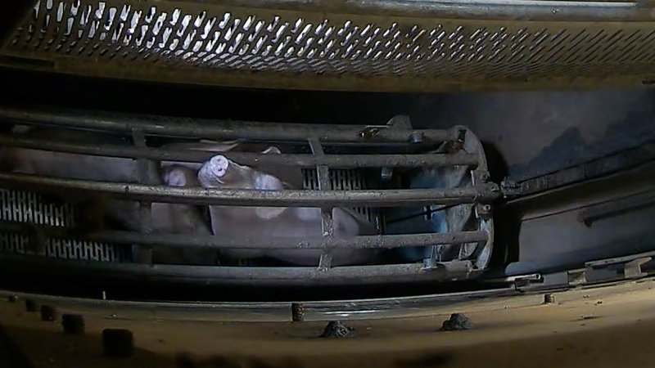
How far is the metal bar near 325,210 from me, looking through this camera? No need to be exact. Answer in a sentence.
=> The photo places the metal bar near 325,210 at a depth of 4.9 m.
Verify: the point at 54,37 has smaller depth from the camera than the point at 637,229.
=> yes
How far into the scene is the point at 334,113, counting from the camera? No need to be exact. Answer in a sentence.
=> Measured from the camera, the point at 334,113 is 5.8 m away.
